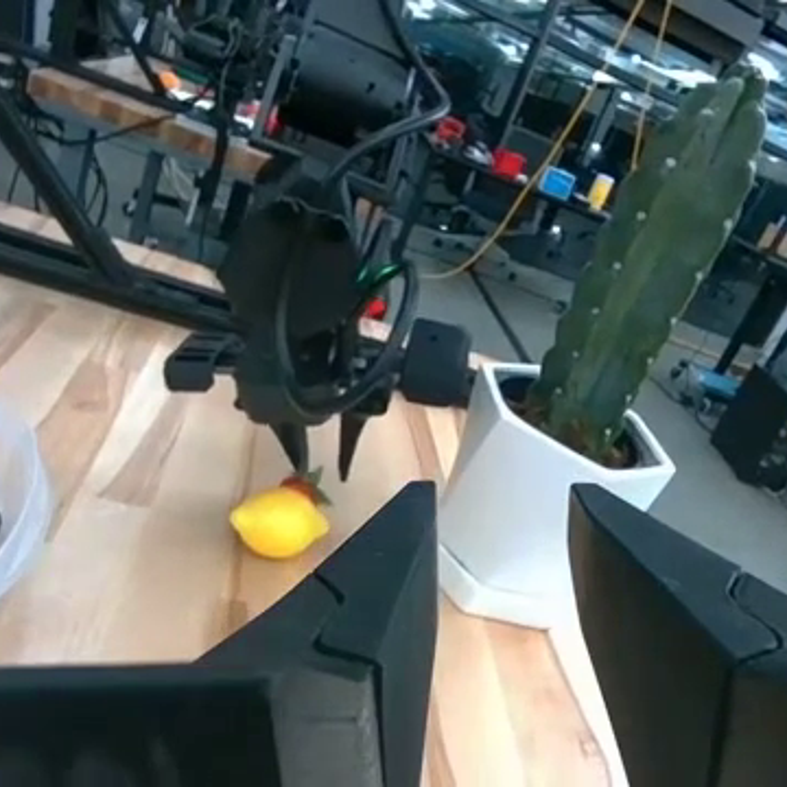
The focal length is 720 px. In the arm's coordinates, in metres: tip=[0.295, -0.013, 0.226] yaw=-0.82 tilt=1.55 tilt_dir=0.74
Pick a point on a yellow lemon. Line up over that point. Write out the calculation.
Yellow lemon: at (278, 521)
Where the gripper would land: below the picture
Gap right in the picture: about -0.043 m
Gap up in the picture: about 0.277 m
Picture right, in the arm's axes = (cos(yaw), sin(yaw)) = (cos(-0.82), sin(-0.82)) = (0.682, -0.731)
Picture up, in the arm's axes = (-sin(yaw), cos(yaw)) = (0.731, 0.682)
Move = gap right * picture right + gap up * picture up = -0.043 * (0.682, -0.731) + 0.277 * (0.731, 0.682) = (0.173, 0.220) m
Goal = tip + move = (0.295, -0.013) + (0.173, 0.220) = (0.468, 0.207) m
Distance to move = sqrt(0.173^2 + 0.220^2) = 0.280 m
Lined up before the move (within 0.02 m)? 0.280 >= 0.02, so no
